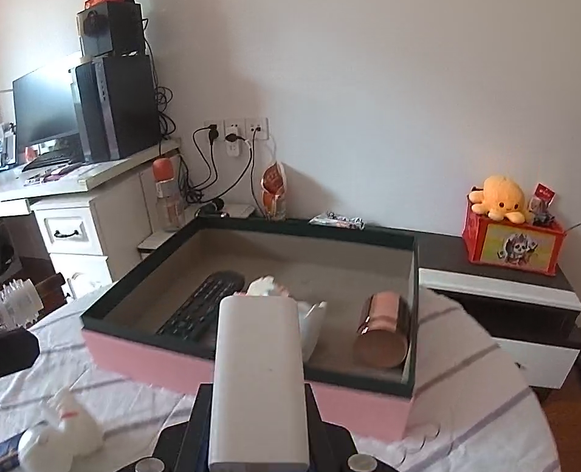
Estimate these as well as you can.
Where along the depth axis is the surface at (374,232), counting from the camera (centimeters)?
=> 42.8 centimeters
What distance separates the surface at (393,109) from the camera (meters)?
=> 1.201 meters
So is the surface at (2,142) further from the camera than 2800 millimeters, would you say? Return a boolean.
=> False
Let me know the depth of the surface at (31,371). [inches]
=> 11.5 inches
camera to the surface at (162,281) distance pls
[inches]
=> 15.9 inches
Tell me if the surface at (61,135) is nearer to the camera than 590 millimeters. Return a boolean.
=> False
